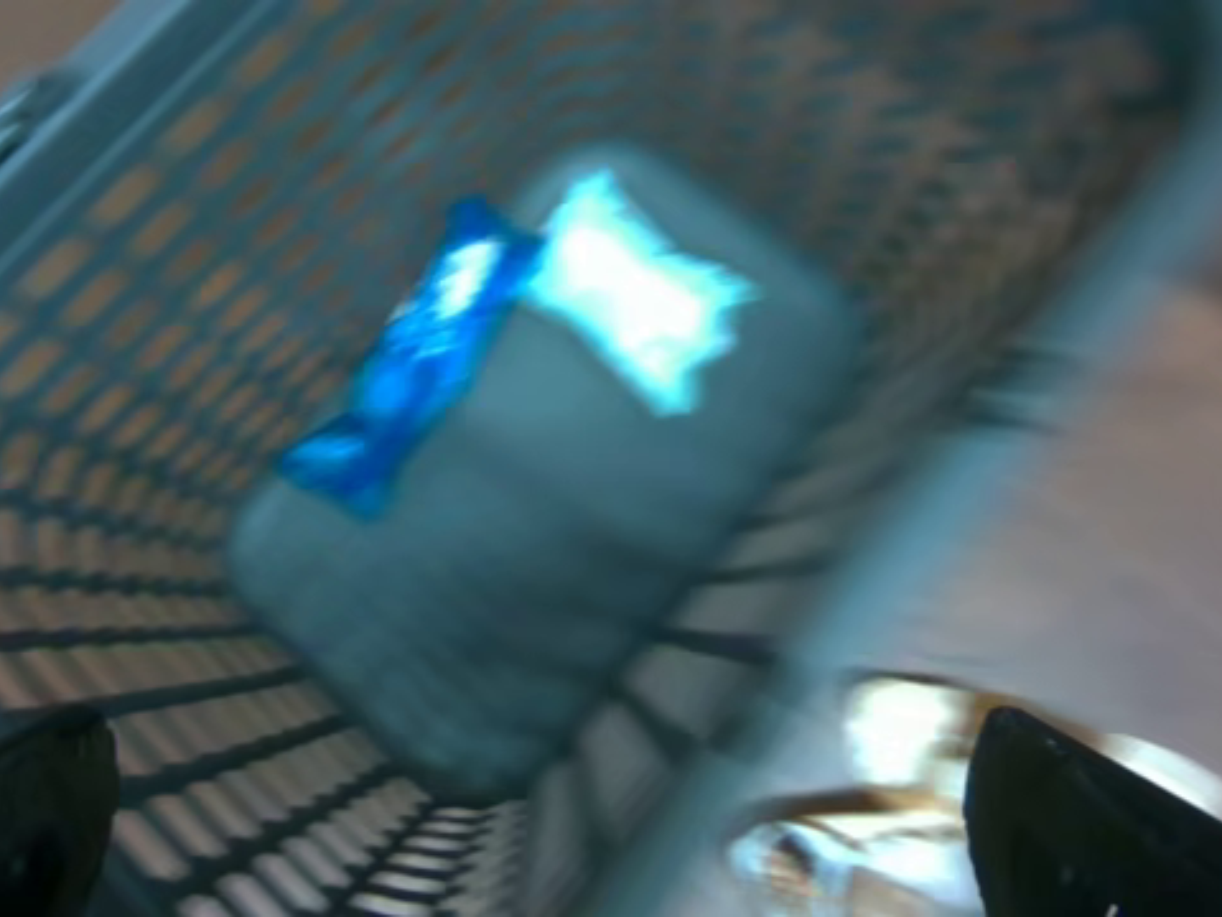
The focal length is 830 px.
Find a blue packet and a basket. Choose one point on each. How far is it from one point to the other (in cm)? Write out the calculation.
Blue packet: pixel (342, 462), depth ≈ 44.2 cm
Basket: pixel (26, 390), depth ≈ 30.8 cm
Gap across the image ≈ 9.3 cm
Depth gap = 44.2 - 30.8 = 13.4 cm
Distance = √(gap across the image² + depth gap²) = √(9.3² + 13.4²) = 16.3 cm
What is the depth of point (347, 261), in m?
0.415
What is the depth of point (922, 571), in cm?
20.4
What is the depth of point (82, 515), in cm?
36.2
